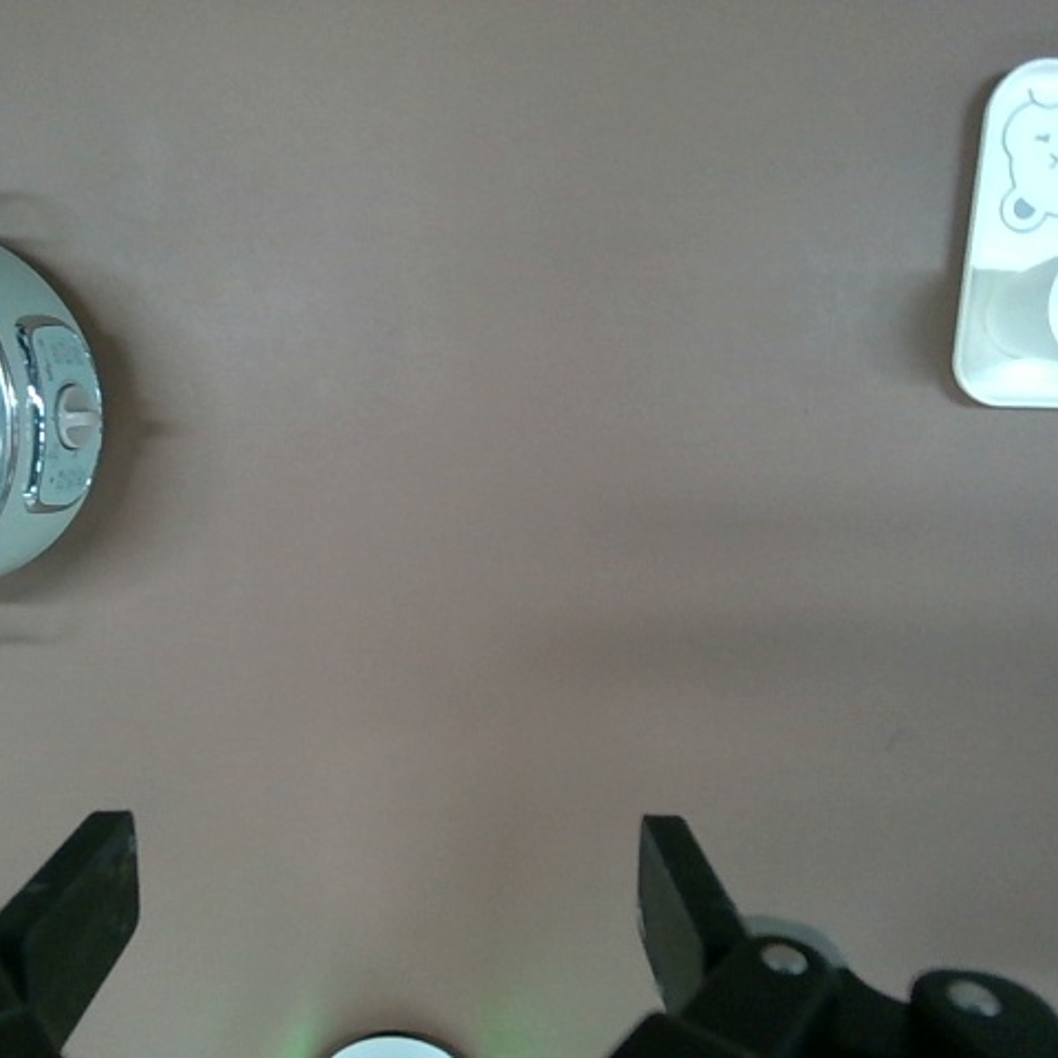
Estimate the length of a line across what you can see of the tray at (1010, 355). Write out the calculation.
Real size ≈ 22.4 cm
Opposite edges: (1045, 60), (1045, 408)
Size in the image = 408 − 60 = 348 px
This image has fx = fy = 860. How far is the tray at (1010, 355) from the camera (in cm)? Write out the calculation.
Distance from the camera = focal length × real size ÷ size in the image = 860 × 22.4 ÷ 348 = 55.4 cm
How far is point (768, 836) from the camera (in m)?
0.653
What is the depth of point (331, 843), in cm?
66.6
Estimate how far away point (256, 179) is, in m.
0.584
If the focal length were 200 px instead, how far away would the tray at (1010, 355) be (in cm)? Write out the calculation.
Distance from the camera = focal length × real size ÷ size in the image = 200 × 22.4 ÷ 348 = 12.9 cm
